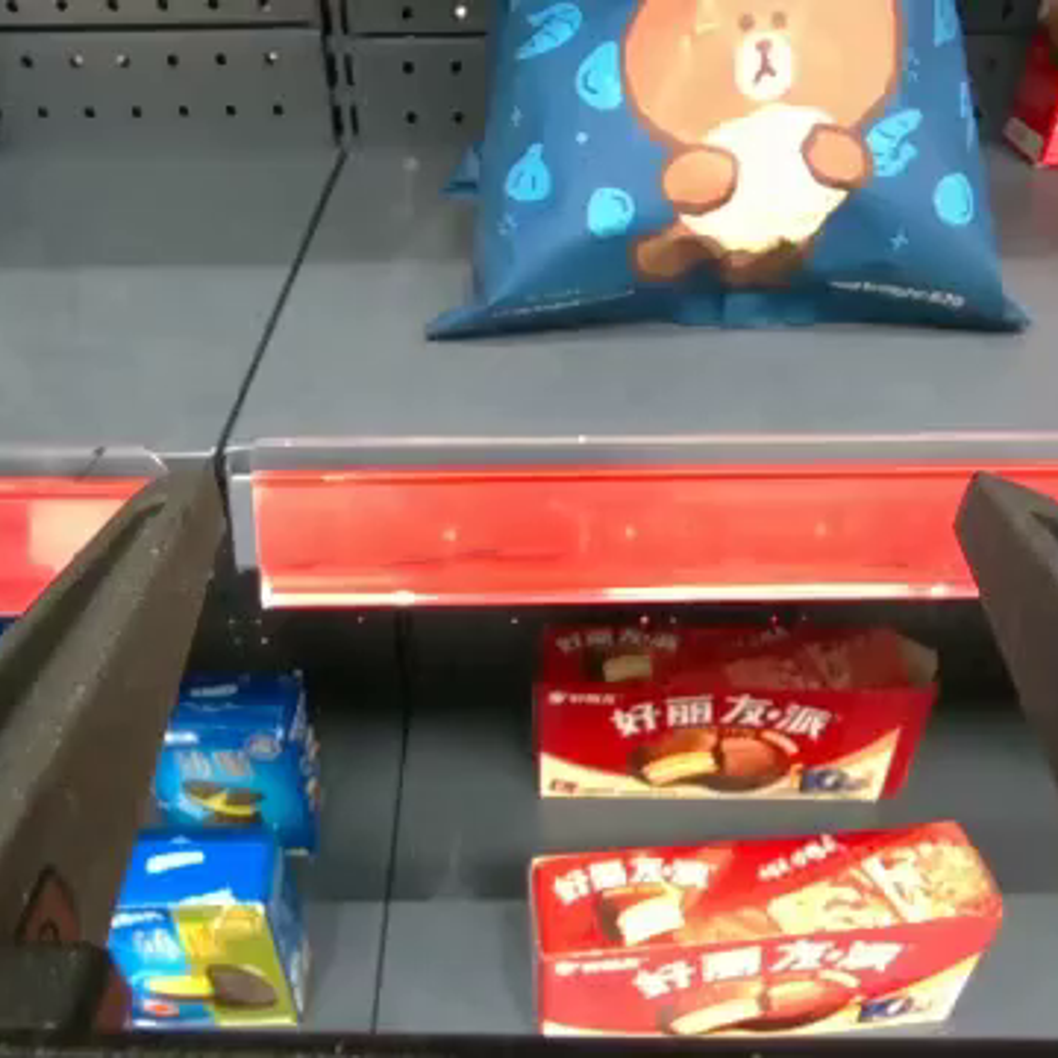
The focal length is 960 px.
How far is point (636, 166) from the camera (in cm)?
31.0
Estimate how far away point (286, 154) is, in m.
0.500
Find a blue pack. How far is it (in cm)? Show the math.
Location: (730, 160)
Opposite edges: (478, 169), (984, 163)
Apparent span = √((984 - 478)² + (169 - 163)²) = 506 px
Actual span ≈ 16.9 cm
Depth = focal length × actual span / apparent span = 960 × 16.9 / 506 = 32.1 cm
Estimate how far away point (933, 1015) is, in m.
0.549
